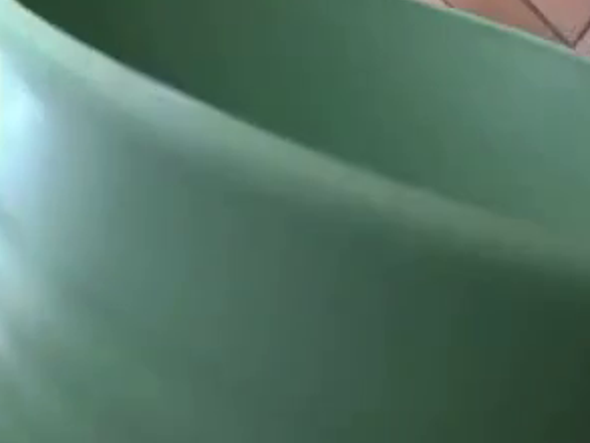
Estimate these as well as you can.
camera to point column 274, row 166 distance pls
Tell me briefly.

About 1.7 inches from the camera.

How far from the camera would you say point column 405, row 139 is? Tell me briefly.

It's roughly 5.6 inches from the lens.

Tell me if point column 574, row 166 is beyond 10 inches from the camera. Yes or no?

No.

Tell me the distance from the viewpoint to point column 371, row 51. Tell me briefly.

The camera is 5.5 inches from point column 371, row 51.

